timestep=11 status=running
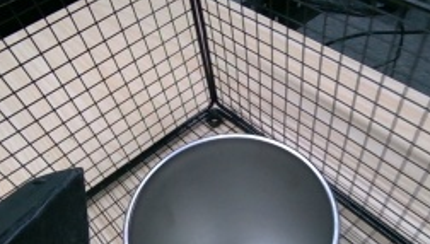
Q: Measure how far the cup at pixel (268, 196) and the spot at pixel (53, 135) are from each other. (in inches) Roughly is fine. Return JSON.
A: {"result_in": 10}
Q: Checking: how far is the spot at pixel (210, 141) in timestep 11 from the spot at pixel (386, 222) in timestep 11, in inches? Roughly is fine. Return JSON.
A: {"result_in": 6}
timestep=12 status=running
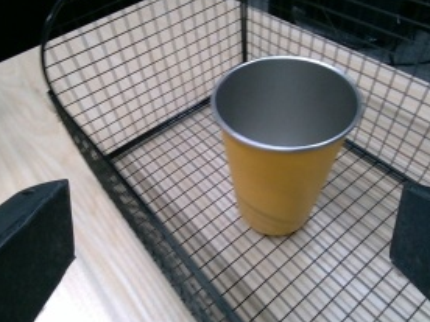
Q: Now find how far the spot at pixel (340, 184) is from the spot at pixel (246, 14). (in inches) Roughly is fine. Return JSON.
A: {"result_in": 7}
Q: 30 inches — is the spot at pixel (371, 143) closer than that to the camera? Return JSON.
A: {"result": true}
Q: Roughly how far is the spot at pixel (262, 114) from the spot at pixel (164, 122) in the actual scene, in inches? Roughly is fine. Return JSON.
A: {"result_in": 6}
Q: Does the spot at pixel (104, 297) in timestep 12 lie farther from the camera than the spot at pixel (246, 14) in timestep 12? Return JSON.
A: {"result": false}
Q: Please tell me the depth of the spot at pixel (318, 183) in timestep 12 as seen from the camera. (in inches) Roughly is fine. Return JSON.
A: {"result_in": 8}
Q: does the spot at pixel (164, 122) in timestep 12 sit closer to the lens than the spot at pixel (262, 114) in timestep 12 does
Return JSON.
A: {"result": false}
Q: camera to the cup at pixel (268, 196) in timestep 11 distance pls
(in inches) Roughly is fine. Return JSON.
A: {"result_in": 8}
